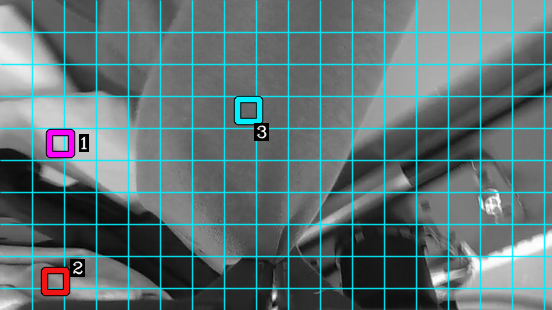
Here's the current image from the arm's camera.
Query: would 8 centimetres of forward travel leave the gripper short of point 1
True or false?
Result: false
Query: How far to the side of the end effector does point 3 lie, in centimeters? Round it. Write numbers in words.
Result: one centimetre left
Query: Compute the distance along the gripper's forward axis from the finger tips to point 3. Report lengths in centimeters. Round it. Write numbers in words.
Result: two centimetres
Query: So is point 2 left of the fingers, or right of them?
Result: left
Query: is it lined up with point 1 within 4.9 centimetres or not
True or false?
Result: false
